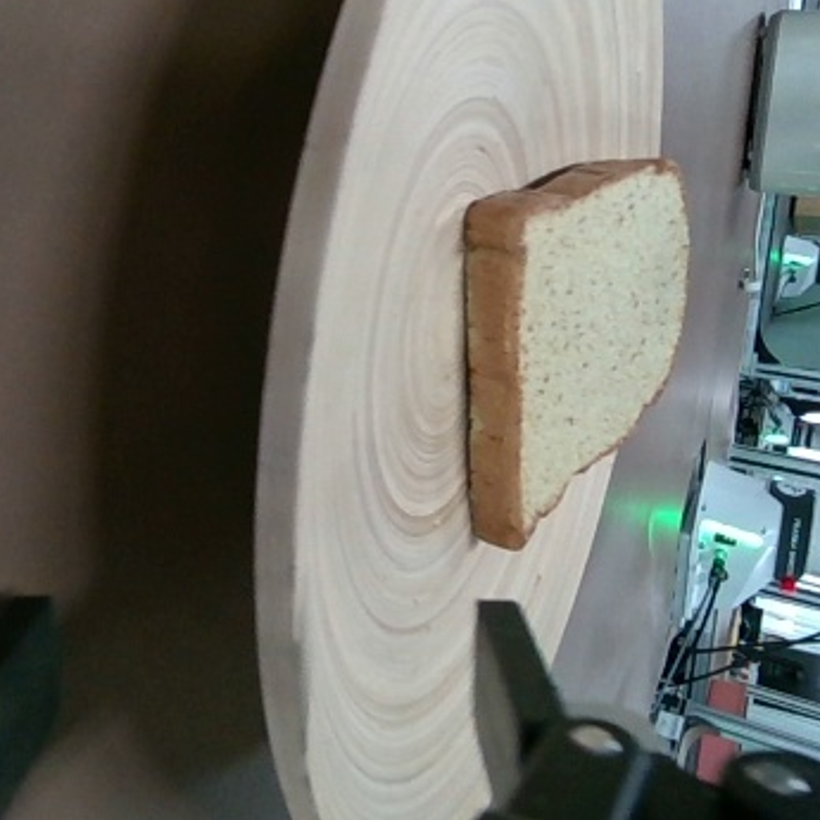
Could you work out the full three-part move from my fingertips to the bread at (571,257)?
9.0 centimetres right, then 5.9 centimetres up, then 13.9 centimetres forward
